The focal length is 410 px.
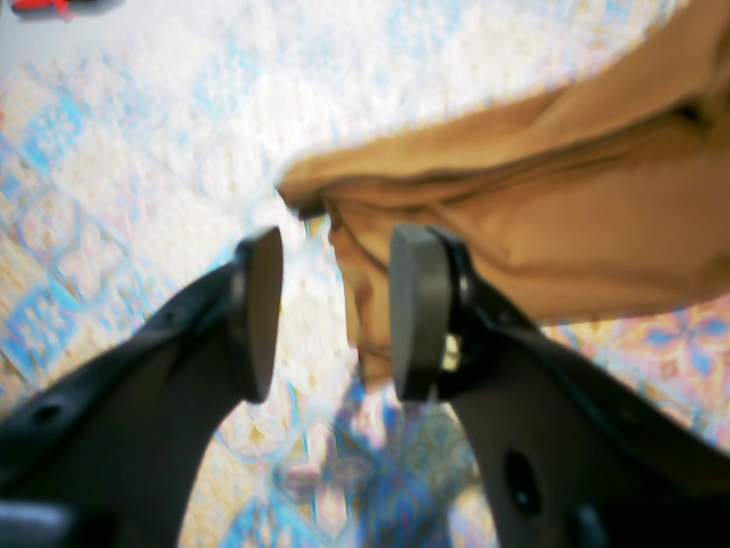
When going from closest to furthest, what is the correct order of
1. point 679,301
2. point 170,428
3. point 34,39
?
point 170,428
point 679,301
point 34,39

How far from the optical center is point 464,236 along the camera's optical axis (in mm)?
375

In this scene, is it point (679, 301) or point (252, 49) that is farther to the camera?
point (252, 49)

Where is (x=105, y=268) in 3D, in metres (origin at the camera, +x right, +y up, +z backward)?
(-0.299, 0.007, -0.462)

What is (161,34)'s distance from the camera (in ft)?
1.80

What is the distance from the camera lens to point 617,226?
0.36 meters

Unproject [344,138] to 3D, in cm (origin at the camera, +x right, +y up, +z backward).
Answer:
(-2.3, 14.8, -45.1)

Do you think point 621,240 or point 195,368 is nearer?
point 195,368

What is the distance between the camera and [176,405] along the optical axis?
2.94 inches

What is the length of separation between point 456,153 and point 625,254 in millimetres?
168

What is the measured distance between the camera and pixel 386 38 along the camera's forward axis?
0.48 meters

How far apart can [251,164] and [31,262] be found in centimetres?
29.7

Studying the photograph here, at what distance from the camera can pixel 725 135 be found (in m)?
0.37

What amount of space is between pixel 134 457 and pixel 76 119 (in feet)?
2.07

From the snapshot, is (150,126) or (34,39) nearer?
(150,126)

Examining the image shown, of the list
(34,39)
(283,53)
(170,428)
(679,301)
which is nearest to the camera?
(170,428)

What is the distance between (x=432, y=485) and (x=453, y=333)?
0.976 feet

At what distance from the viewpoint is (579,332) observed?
0.35 metres

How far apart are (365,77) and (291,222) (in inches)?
7.38

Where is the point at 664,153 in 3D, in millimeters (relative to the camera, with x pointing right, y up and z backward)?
(263, 106, -373)

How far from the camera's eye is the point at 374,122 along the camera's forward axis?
448 millimetres

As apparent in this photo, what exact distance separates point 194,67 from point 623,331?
0.56m

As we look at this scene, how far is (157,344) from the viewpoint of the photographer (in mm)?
71
